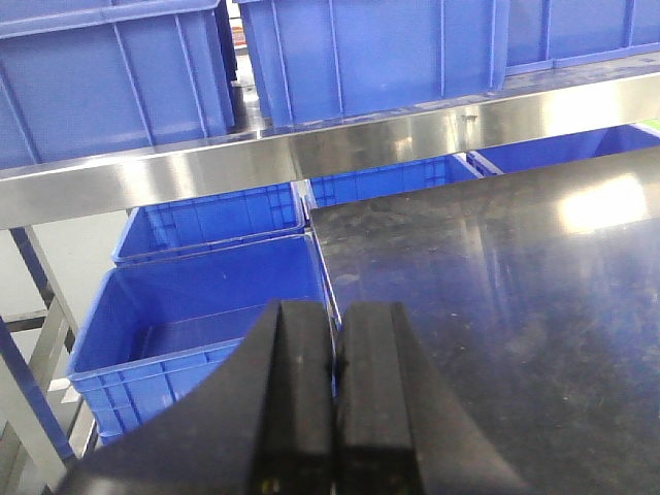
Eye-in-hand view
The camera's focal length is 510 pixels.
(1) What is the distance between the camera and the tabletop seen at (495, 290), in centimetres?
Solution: 44.9 centimetres.
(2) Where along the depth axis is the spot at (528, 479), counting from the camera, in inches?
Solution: 11.1 inches.
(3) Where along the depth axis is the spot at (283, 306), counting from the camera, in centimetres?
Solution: 11.5 centimetres.
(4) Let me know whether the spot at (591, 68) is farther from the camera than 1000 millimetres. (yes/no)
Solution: No.
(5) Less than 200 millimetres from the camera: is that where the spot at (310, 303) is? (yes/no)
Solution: Yes.
